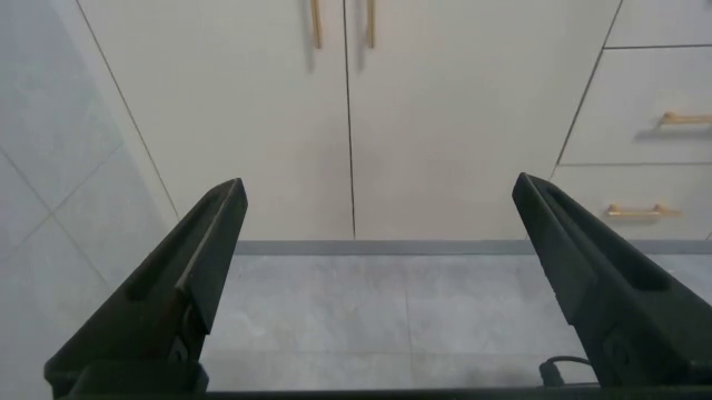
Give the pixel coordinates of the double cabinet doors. (346, 111)
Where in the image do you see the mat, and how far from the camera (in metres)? I can't tell, because I don't see any mat.
